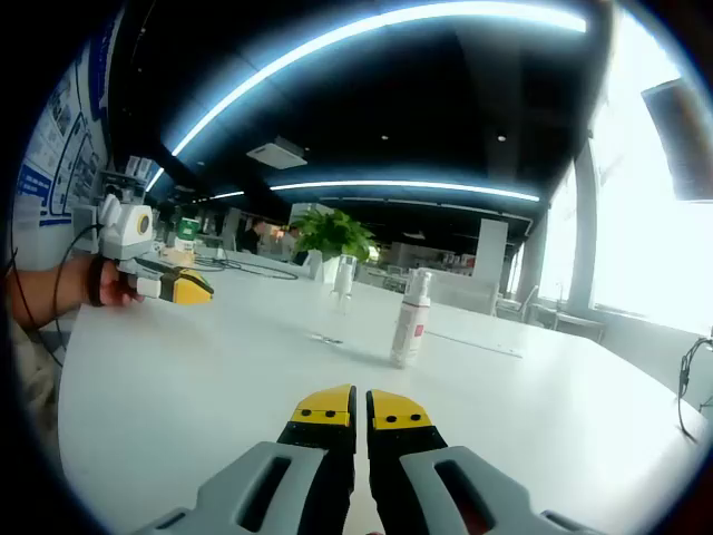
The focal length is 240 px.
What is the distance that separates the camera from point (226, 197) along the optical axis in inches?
186.06

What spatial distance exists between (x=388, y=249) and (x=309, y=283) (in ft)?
13.86

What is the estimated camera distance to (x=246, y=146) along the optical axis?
333.6 centimetres

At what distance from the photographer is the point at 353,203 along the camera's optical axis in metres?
5.28

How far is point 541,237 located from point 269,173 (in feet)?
18.24

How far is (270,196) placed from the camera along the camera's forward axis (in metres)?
4.94

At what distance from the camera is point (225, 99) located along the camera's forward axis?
1.97 meters

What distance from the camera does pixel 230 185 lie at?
4.71m

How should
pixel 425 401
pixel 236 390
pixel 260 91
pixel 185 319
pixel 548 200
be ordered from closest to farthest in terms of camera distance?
pixel 236 390, pixel 425 401, pixel 185 319, pixel 260 91, pixel 548 200

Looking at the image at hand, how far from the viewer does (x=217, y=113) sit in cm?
222.4

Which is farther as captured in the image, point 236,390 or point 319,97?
point 319,97

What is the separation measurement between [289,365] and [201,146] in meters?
5.02

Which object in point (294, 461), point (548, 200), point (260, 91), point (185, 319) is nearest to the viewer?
point (294, 461)

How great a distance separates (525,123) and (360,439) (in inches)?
115.99

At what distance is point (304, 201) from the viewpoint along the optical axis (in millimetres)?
5210

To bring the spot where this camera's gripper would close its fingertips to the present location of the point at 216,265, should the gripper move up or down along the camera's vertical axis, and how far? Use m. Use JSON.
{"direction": "up", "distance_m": 0.087}

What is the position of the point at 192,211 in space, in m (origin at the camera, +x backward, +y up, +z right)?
(-4.388, 1.521, -4.222)

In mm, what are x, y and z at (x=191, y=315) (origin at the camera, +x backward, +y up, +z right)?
(-256, -58, -244)

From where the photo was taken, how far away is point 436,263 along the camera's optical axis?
16.193 ft

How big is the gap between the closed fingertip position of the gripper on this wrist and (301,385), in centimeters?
10.2

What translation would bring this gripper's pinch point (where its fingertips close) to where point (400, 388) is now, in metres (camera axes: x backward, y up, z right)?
(-0.092, -0.061, 0.022)

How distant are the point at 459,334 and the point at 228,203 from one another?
5760 millimetres

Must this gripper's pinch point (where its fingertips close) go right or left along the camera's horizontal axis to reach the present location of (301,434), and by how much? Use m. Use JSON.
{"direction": "left", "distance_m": 0.034}

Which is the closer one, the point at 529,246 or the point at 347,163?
the point at 347,163

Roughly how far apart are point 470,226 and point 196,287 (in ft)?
17.98

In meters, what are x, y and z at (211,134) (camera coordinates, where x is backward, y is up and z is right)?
(-2.870, 2.419, -2.700)

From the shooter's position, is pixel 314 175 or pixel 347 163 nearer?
pixel 347 163
